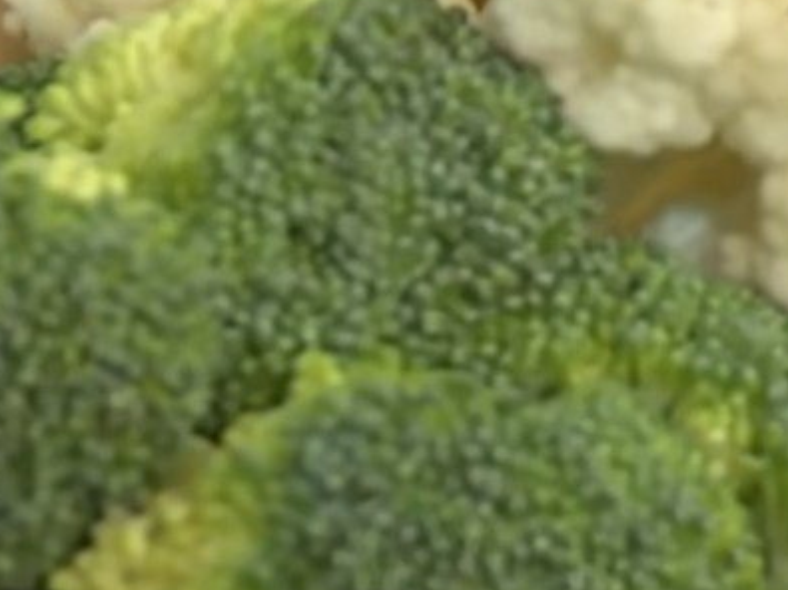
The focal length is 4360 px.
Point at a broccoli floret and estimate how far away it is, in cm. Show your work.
Location: (332, 162)
Edges: (60, 74), (587, 234)
Size in the image = √((587 − 60)² + (234 − 74)²) = 551 px
Actual size ≈ 2.8 cm
Distance = focal length × actual size / size in the image = 4360 × 2.8 / 551 = 22.2 cm
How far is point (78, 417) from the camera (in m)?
0.213
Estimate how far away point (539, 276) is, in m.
0.226
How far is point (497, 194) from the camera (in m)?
0.226
